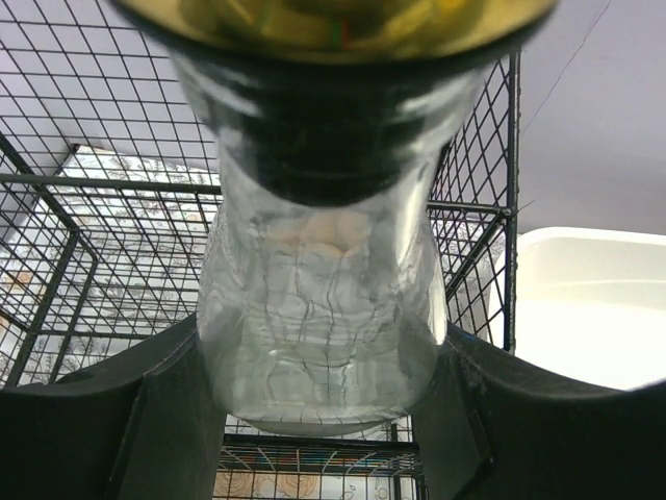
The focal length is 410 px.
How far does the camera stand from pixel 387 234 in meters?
0.080

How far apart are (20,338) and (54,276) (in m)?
0.065

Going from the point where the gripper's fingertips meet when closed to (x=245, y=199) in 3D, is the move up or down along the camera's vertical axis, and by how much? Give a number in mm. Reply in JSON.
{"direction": "up", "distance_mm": 28}

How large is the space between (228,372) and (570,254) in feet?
0.915

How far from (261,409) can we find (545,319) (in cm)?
30.3

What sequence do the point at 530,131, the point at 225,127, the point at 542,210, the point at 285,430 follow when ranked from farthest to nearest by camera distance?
1. the point at 542,210
2. the point at 530,131
3. the point at 285,430
4. the point at 225,127

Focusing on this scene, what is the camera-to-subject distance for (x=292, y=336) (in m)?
0.088

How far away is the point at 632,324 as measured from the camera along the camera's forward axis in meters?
0.326

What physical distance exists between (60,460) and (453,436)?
7.4cm

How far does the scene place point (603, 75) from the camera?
240 mm

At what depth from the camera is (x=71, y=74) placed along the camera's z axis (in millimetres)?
335

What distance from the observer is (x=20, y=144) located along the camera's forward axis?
1.221 feet

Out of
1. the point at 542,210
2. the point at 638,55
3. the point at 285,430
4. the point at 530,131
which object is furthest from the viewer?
the point at 542,210

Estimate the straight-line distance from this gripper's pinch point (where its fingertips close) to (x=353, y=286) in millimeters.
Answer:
67

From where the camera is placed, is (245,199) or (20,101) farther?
(20,101)

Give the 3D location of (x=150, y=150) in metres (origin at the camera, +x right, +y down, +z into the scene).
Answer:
(-0.167, -0.099, 0.389)

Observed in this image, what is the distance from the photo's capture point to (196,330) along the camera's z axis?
0.103 m

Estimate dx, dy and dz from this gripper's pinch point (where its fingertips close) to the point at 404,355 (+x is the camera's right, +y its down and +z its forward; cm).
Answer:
(1.9, 0.5, -5.6)

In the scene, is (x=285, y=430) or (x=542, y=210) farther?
(x=542, y=210)

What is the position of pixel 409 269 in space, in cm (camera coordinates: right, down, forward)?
(1.8, 0.3, 8.7)

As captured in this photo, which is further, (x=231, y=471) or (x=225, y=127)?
(x=231, y=471)

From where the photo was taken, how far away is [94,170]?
0.388 m

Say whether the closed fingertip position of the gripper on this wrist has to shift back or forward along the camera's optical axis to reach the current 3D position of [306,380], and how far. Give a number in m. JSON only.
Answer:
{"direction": "back", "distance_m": 0.058}

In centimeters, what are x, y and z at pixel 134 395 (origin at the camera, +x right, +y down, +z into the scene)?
(-3.2, 2.4, 6.9)

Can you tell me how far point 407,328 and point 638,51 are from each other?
24.3cm

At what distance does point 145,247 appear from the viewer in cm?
35.2

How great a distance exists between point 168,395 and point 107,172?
369 mm
